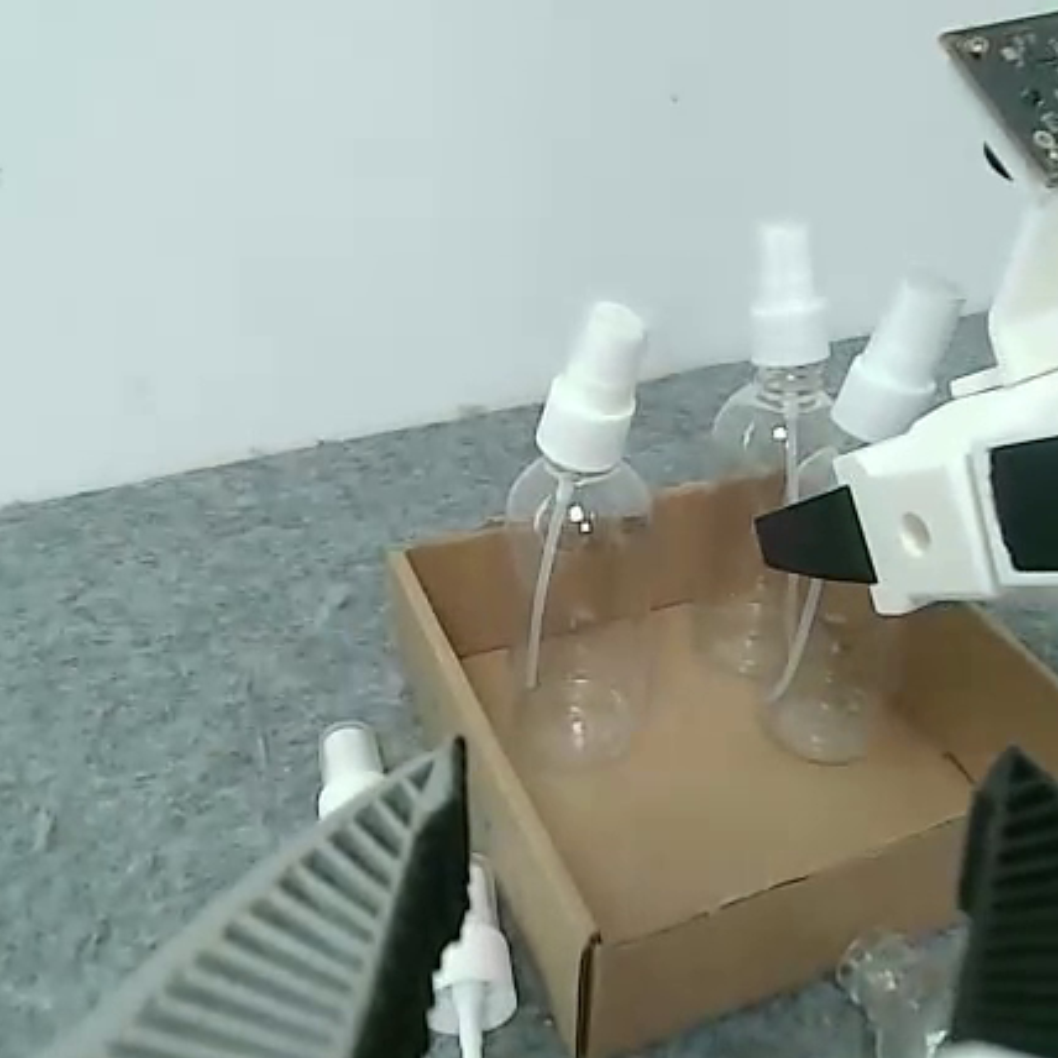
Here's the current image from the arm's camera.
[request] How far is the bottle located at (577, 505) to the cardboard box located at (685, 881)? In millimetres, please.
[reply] 131
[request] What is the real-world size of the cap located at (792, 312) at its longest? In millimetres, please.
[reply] 48
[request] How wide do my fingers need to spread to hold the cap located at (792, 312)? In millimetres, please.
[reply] 21
